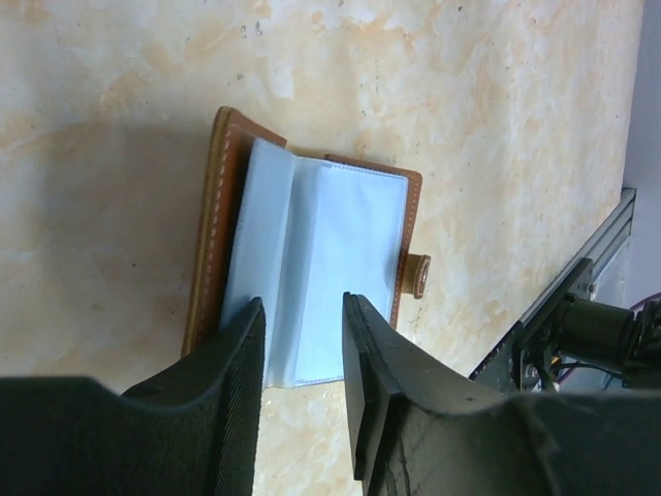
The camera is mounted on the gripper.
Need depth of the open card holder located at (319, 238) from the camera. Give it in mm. It's about 182 millimeters away.
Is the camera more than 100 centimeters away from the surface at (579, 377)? no
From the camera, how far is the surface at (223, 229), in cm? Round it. Around 12 centimeters.
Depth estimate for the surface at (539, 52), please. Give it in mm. Maybe 341 millimeters.
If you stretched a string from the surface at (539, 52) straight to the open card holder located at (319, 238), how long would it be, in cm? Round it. 27 centimeters or so.
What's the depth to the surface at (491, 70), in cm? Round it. Depth: 29 centimeters.
